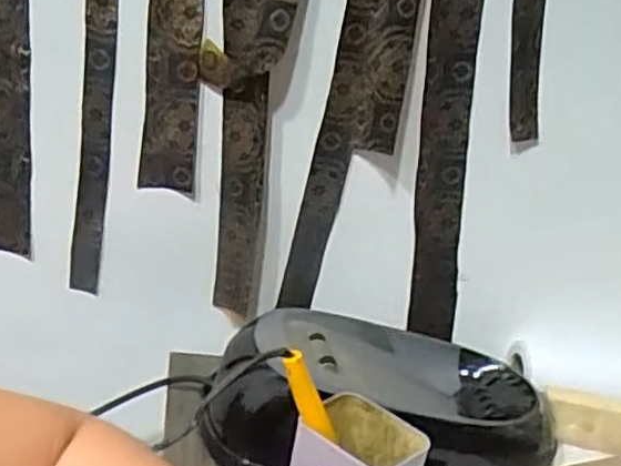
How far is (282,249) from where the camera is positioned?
0.775 m

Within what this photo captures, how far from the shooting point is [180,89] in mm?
598

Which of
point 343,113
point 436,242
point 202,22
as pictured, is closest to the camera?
point 202,22

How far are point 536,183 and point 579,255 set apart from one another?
90 millimetres

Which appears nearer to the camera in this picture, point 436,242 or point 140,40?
point 140,40

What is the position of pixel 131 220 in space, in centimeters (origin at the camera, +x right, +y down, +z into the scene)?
(-15.6, -1.1, 65.6)

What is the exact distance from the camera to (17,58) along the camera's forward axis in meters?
0.581

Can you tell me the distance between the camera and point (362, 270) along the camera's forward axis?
2.268 feet

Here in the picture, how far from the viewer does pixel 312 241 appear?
0.683 meters

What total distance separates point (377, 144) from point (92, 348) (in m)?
0.317

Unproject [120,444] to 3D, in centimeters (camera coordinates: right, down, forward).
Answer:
(-8.4, 9.4, 33.2)

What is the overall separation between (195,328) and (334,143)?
0.218m

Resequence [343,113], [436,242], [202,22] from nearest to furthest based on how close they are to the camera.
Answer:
[202,22] < [343,113] < [436,242]

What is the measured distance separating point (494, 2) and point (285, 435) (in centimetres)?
36.7

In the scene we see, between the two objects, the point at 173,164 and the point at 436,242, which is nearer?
the point at 173,164

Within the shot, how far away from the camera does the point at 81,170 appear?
634 mm

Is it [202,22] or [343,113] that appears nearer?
[202,22]

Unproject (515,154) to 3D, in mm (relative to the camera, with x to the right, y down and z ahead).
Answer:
(174, -67, 677)

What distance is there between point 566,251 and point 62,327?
0.468 metres

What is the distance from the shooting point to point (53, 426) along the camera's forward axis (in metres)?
0.326

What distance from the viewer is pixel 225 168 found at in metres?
0.634

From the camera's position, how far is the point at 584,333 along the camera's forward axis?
2.478ft

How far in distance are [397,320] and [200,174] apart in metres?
0.224
